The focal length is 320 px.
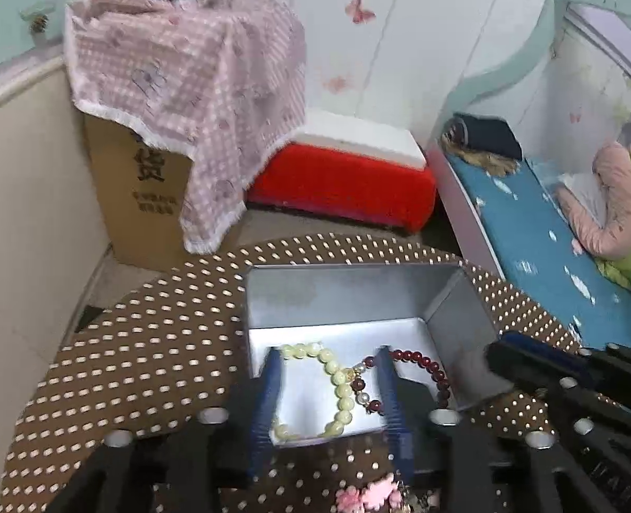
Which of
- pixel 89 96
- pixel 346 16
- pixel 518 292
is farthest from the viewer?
pixel 346 16

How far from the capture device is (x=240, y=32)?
56.6 centimetres

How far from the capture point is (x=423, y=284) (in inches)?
8.28

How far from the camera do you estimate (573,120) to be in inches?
47.66

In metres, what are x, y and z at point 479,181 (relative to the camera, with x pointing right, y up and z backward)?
(0.638, 0.301, -1.129)

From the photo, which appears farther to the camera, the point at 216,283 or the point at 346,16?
the point at 346,16

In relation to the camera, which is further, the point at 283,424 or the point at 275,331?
the point at 275,331

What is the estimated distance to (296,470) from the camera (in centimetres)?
15.7

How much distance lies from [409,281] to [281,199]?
1.163 meters

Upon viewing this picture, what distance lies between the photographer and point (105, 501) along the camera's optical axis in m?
0.041

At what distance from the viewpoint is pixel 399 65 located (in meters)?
1.210

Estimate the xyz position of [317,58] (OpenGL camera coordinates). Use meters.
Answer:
(-0.003, 0.853, -1.208)

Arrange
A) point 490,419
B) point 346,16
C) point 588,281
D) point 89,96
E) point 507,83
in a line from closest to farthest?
point 490,419 → point 89,96 → point 588,281 → point 346,16 → point 507,83

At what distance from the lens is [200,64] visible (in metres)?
0.554

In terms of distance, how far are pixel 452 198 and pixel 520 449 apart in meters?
1.243

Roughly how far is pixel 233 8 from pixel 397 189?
3.118 feet

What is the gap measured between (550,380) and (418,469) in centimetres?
9.0

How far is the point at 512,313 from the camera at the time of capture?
276 millimetres

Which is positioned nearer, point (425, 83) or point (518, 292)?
point (518, 292)

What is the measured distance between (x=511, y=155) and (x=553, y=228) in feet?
1.195

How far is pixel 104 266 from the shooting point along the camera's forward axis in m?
1.012

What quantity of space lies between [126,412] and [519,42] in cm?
172.2

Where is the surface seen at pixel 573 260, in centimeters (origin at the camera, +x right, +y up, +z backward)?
(96.1, 0.0, -92.9)
